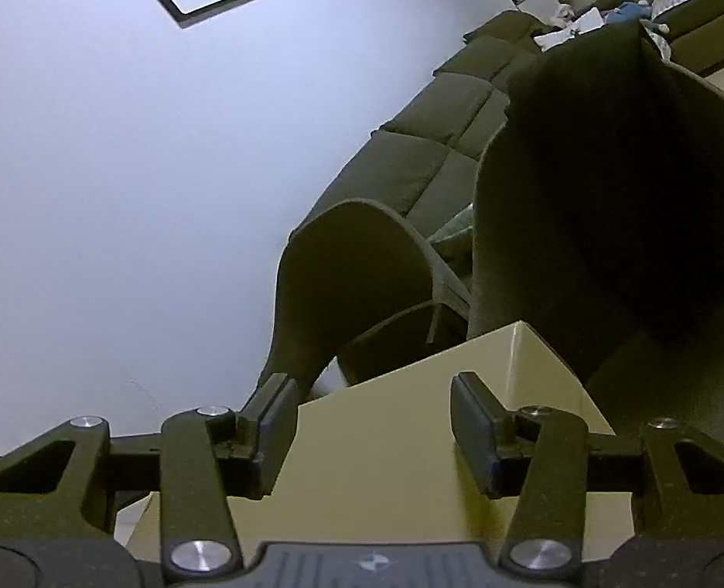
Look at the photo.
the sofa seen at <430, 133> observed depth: 174 cm.
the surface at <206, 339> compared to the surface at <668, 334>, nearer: The surface at <668, 334>.
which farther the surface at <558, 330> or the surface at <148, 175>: The surface at <148, 175>.
